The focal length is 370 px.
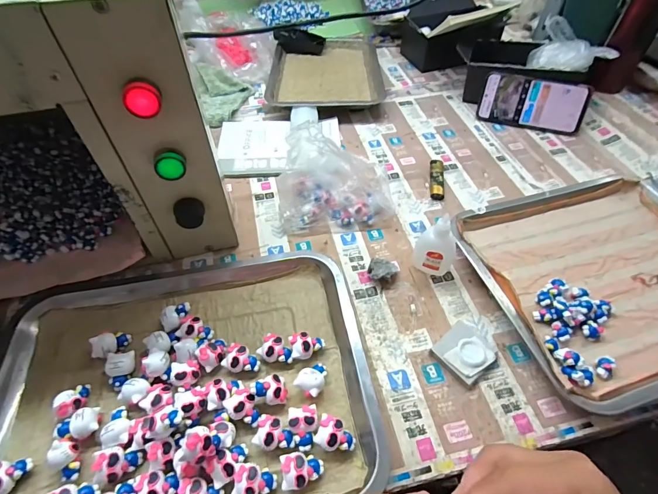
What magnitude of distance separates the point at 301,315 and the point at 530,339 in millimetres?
237

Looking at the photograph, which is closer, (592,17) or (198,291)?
(198,291)

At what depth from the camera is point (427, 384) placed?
36.5 centimetres

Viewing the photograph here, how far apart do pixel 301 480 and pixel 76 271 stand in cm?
34.8

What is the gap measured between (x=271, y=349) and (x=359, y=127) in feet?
1.402

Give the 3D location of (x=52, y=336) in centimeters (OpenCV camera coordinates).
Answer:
(-29.0, 9.4, 39.0)

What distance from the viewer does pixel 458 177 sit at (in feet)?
1.835

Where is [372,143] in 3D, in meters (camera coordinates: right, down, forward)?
(0.072, -0.172, 0.613)

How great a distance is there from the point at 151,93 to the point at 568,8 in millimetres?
676

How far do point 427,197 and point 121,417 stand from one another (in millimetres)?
443

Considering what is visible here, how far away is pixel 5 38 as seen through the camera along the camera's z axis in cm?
25.7

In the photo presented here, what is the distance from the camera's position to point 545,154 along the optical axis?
0.585 m

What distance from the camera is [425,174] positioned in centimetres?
56.2

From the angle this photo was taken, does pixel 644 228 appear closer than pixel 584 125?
Yes

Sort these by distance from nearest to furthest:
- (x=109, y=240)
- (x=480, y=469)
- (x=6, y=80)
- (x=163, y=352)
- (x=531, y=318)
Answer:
(x=480, y=469)
(x=6, y=80)
(x=163, y=352)
(x=531, y=318)
(x=109, y=240)

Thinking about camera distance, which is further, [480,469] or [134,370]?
[134,370]

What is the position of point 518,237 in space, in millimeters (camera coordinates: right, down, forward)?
(247, -13, 483)

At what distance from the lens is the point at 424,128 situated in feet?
2.097

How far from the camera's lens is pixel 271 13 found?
0.883 m

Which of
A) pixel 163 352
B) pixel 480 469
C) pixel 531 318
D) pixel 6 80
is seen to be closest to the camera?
pixel 480 469

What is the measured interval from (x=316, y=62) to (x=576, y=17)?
0.465 metres

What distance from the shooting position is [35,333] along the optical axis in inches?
15.26

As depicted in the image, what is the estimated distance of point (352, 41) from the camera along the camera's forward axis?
82.9 centimetres
